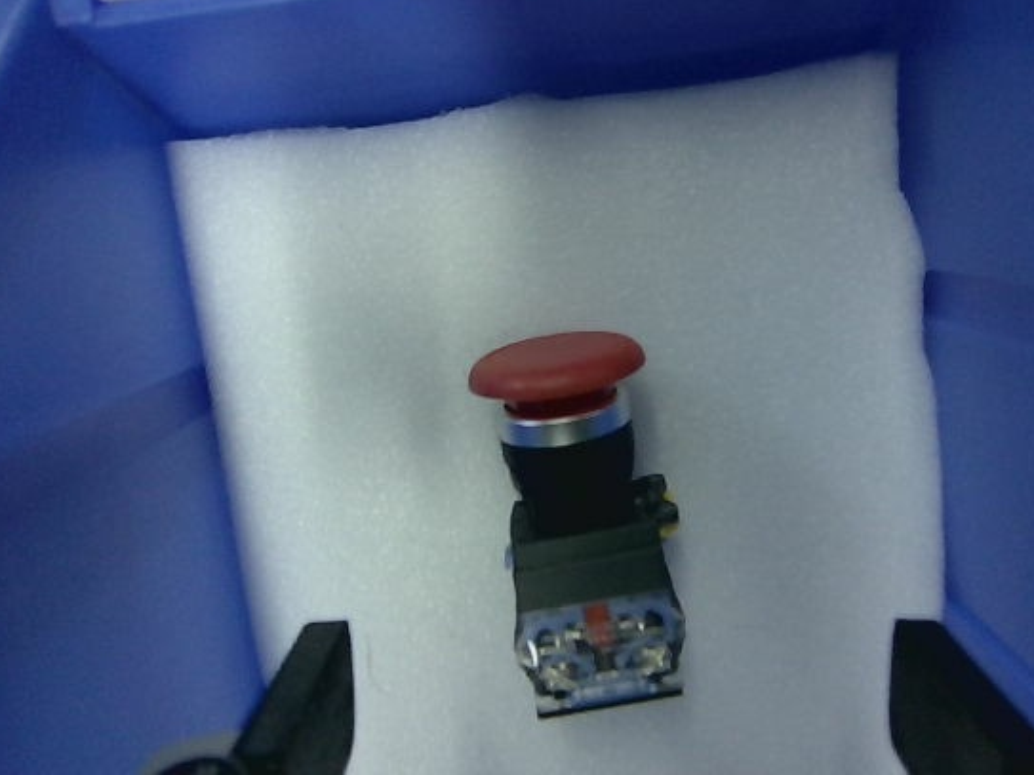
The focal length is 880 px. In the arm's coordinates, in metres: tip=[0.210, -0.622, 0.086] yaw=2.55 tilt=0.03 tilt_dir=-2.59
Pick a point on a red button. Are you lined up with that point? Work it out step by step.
Red button: at (558, 374)
Where the gripper would land: (618, 581)
Offset right in the picture ~ -0.012 m
Offset up in the picture ~ 0.046 m
Picture right, in the arm's axes = (cos(yaw), sin(yaw)) = (cos(2.55), sin(2.55)) = (-0.830, 0.558)
Picture up, in the arm's axes = (-sin(yaw), cos(yaw)) = (-0.558, -0.830)
Move = offset right * picture right + offset up * picture up = -0.012 * (-0.830, 0.558) + 0.046 * (-0.558, -0.830) = (-0.016, -0.045) m
New position = tip + move = (0.210, -0.622) + (-0.016, -0.045) = (0.194, -0.667) m
Distance to move = sqrt((-0.016)**2 + (-0.045)**2) = 0.048 m
Lined up (within 0.02 m)? 0.048 >= 0.02, so no
